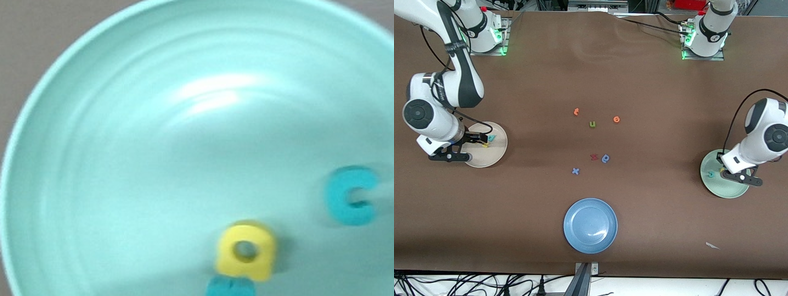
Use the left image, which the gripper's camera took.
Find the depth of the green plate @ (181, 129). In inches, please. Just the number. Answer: 8.1
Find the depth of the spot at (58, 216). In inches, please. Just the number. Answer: 8.6
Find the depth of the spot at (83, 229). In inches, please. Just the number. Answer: 8.7
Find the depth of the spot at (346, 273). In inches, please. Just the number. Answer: 7.8
